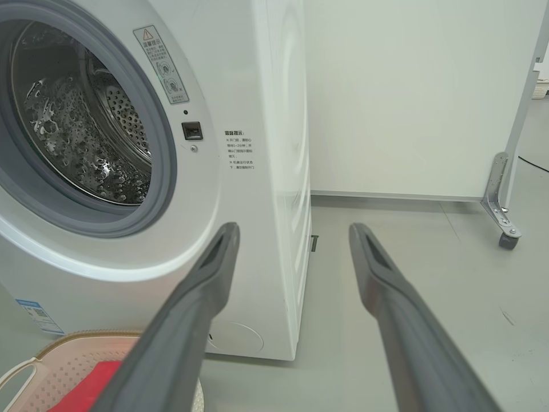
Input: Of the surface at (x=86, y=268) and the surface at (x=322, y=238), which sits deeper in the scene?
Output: the surface at (x=322, y=238)
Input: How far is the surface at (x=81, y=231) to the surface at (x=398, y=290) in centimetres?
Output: around 49.1 cm
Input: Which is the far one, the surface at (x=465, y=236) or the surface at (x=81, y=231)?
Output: the surface at (x=465, y=236)
